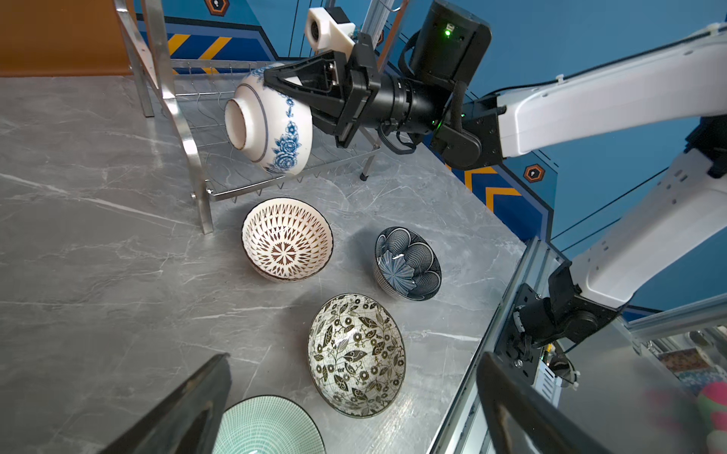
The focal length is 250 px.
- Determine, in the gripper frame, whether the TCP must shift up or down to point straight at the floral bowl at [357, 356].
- down
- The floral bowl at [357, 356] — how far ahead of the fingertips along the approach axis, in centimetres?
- 15 cm
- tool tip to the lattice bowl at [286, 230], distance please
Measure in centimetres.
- 29 cm
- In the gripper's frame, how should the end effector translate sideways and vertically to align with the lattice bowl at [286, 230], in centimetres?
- left 10 cm / down 9 cm
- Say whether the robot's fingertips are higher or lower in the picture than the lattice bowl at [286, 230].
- lower
